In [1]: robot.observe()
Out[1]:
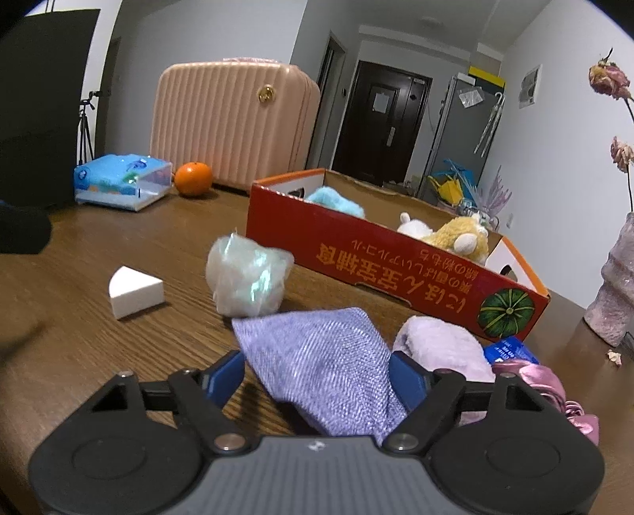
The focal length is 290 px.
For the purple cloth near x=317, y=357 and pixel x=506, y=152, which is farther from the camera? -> Pixel x=506, y=152.
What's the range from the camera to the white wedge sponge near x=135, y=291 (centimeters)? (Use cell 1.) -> Around 18.2cm.
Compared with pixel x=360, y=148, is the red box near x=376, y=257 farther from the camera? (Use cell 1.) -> No.
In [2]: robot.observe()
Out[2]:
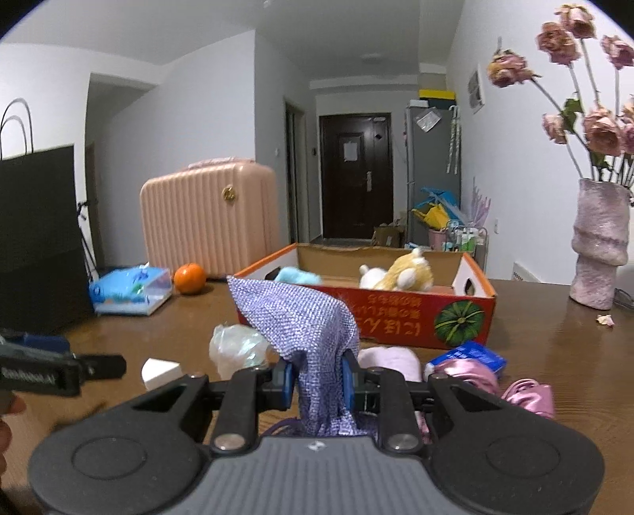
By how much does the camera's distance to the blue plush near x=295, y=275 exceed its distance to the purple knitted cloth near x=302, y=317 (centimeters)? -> Around 23.0cm.
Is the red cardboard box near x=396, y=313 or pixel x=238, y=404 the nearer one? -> Pixel x=238, y=404.
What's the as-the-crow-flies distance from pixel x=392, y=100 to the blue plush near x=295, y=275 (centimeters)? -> Around 472.6cm.
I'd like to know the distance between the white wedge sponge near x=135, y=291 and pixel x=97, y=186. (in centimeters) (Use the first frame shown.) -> Around 26.1cm.
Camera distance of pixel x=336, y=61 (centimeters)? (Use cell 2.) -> Around 312.8cm.
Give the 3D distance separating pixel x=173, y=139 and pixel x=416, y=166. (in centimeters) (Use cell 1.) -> Around 441.6cm.
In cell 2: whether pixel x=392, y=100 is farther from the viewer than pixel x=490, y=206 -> Yes.
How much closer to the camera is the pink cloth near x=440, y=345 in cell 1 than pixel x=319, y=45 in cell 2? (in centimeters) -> 249.1cm.
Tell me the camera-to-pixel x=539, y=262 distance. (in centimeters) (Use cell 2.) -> Around 98.9cm.
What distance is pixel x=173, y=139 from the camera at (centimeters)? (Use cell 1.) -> Around 45.6cm.
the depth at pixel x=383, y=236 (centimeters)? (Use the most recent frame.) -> Around 415.8cm.
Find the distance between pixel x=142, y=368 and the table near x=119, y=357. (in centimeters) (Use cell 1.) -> Around 2.0cm.
